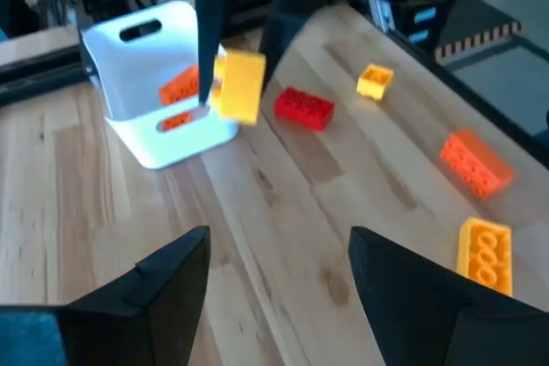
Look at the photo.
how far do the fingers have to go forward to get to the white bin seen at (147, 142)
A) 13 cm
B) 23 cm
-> B) 23 cm
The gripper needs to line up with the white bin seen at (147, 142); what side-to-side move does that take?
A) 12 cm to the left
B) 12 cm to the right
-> A) 12 cm to the left
